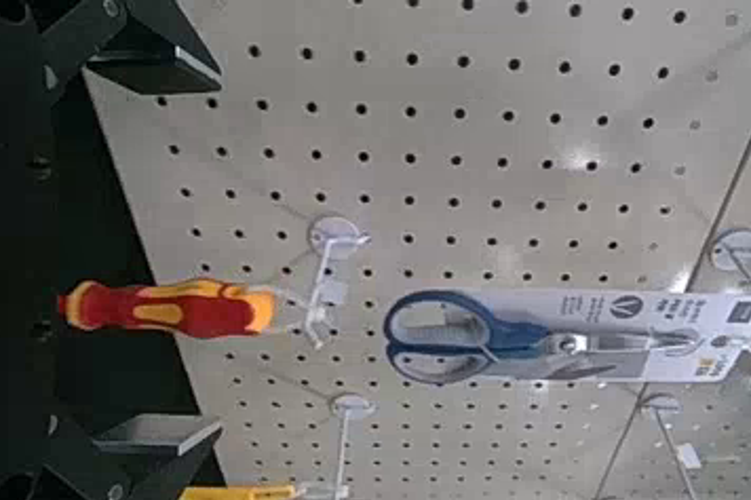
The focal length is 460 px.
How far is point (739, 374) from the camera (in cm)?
40.2
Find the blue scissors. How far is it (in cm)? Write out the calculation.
Location: (509, 342)
Endpoints: (389, 337), (688, 337)
Size in the image = 688 − 389 = 299 px
Real size ≈ 16.6 cm
Distance from the camera = focal length × real size / size in the image = 460 × 16.6 / 299 = 25.5 cm
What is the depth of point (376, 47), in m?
0.251
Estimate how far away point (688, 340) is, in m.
0.256
